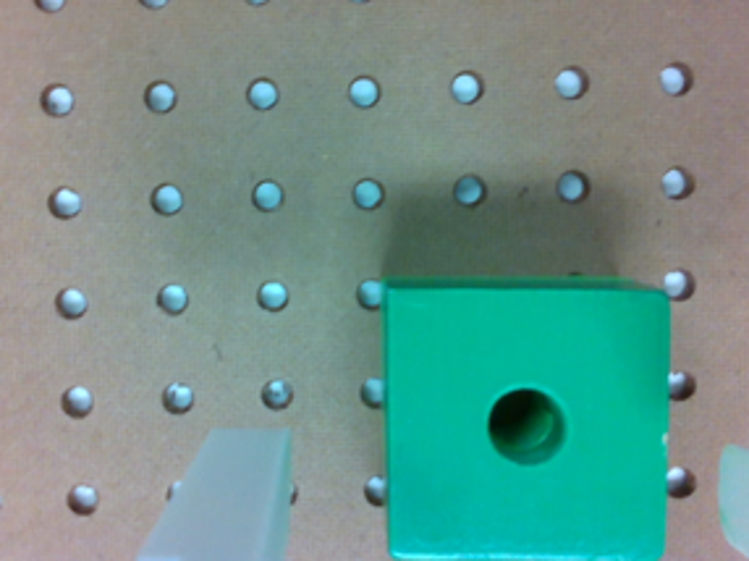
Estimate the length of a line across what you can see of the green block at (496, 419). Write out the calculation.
True size ≈ 6.0 cm
Endpoints: (386, 419), (666, 419)
Size in the image = 666 - 386 = 280 px
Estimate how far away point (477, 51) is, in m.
0.20
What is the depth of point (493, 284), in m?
0.18
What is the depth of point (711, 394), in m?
0.20
